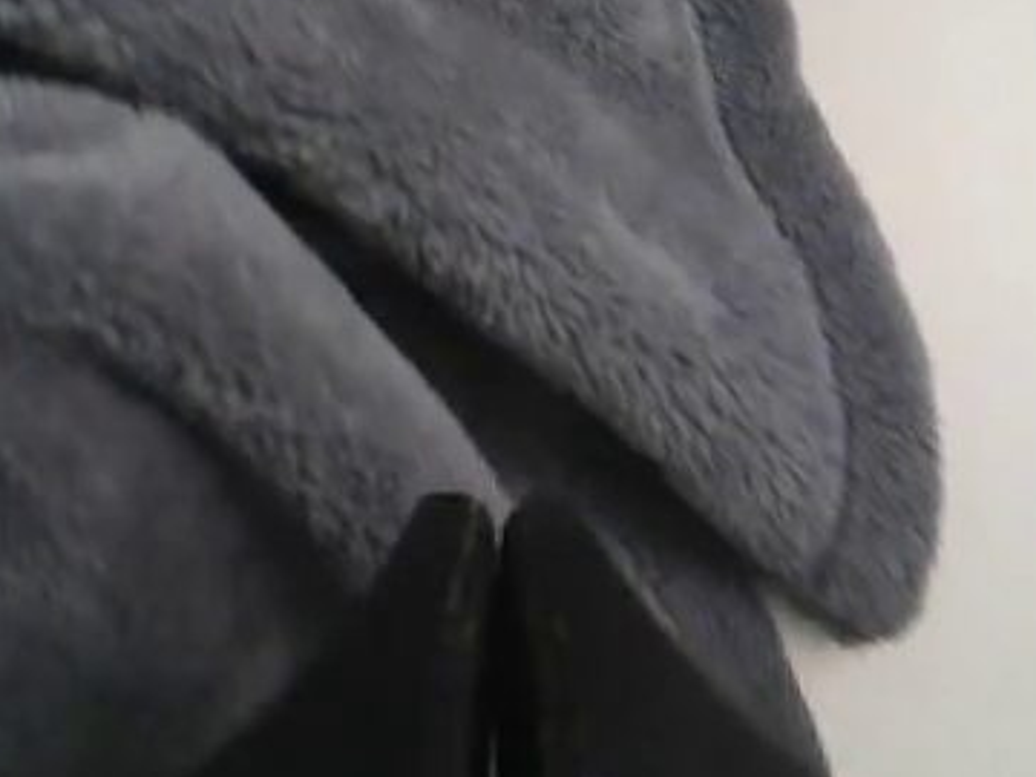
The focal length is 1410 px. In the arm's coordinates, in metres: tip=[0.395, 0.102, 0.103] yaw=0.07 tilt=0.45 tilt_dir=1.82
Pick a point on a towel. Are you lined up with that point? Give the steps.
Towel: at (182, 105)
Where the gripper would land: (532, 544)
Error right in the picture ≈ -0.043 m
Error up in the picture ≈ 0.060 m
Picture right, in the arm's axes = (cos(yaw), sin(yaw)) = (cos(0.07), sin(0.07)) = (0.998, 0.070)
Picture up, in the arm's axes = (-sin(yaw), cos(yaw)) = (-0.070, 0.998)
Move = error right × picture right + error up × picture up = -0.043 × (0.998, 0.070) + 0.060 × (-0.070, 0.998) = (-0.047, 0.057) m
Target = tip + move = (0.395, 0.102) + (-0.047, 0.057) = (0.348, 0.159) m
Distance to move = √((-0.047)² + 0.057²) = 0.074 m
Lined up (within 0.02 m)? 0.074 ≥ 0.02, so no
